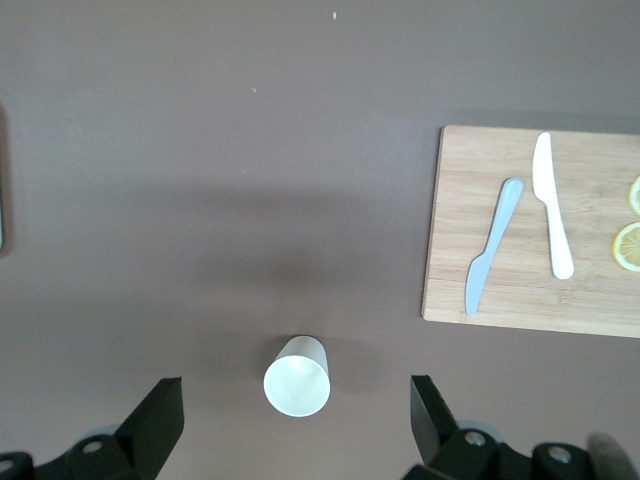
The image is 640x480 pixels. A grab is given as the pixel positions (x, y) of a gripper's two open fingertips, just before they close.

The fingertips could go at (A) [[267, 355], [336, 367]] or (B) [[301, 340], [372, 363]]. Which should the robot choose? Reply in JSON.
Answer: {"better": "A", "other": "finger_hits_object"}

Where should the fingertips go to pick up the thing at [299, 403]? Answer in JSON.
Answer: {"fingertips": [[267, 357], [336, 376]]}

